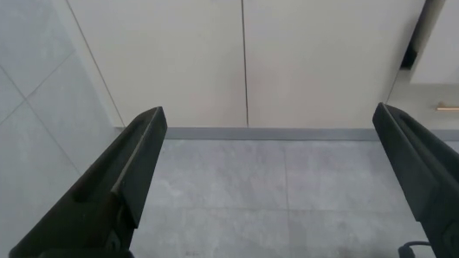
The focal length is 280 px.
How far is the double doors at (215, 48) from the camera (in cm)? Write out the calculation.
True size ~ 79.3 cm
Endpoints: (89, 48), (404, 48)
Apparent size = 404 - 89 = 315 px
Distance = focal length * true size / apparent size = 280 * 79.3 / 315 = 70.5 cm
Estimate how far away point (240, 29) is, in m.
0.665
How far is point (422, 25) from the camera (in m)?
0.654
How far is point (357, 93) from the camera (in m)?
0.794
